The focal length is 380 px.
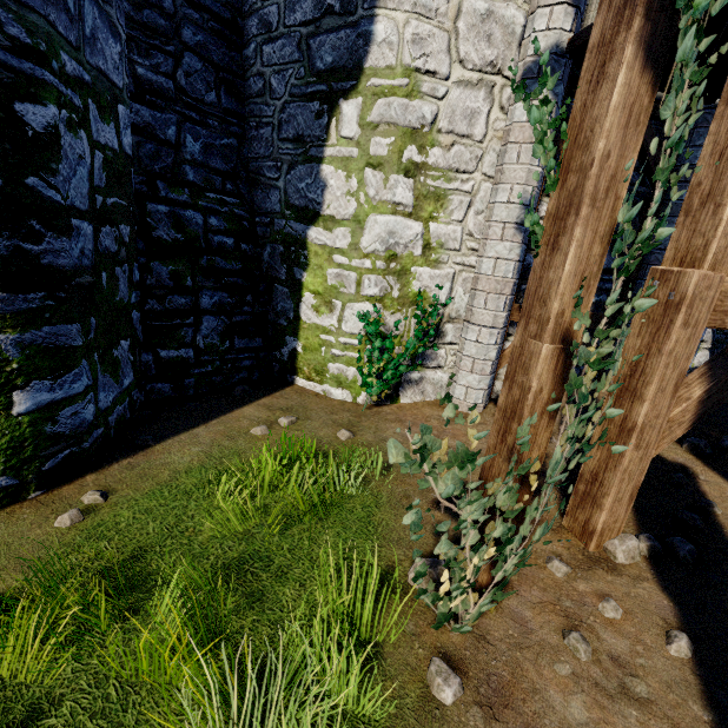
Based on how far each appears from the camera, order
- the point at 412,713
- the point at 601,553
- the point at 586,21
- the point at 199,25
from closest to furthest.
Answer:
the point at 412,713
the point at 601,553
the point at 586,21
the point at 199,25

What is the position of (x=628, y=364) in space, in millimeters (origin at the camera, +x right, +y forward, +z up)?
(2256, 3181, -6)

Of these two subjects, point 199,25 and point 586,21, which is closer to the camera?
point 586,21

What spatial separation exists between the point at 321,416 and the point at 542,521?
3178mm

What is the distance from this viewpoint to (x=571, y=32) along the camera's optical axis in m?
4.59

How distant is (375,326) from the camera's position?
5.53m

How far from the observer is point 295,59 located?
5.57 m

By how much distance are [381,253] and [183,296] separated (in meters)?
2.99

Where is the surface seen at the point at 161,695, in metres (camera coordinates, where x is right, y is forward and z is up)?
(-1.11, 2.07, -1.83)

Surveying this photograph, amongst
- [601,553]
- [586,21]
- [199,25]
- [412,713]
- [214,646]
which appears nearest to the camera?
[412,713]

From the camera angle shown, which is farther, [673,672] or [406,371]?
[406,371]

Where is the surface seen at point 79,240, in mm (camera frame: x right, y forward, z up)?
(-2575, 3468, 1115)

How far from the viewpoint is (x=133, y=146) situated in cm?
519

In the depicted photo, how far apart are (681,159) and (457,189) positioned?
11.6 feet

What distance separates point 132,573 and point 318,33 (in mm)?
6690

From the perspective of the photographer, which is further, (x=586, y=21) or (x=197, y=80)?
(x=197, y=80)

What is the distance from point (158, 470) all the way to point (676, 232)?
5.21 m

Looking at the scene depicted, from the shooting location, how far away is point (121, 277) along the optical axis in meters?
4.44

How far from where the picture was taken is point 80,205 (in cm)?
346

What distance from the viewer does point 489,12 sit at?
4.87 meters

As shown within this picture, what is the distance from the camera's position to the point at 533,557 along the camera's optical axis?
10.9ft

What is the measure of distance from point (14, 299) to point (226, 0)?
242 inches

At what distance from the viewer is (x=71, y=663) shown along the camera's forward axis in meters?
2.14
